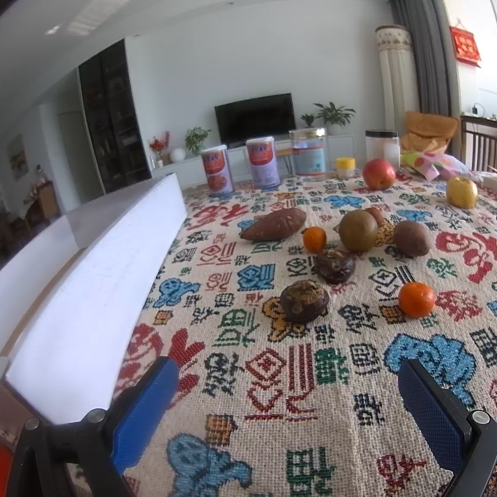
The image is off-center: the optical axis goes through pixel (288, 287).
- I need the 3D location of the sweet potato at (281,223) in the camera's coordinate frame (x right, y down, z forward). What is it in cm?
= (-0.6, -7.9, 34.3)
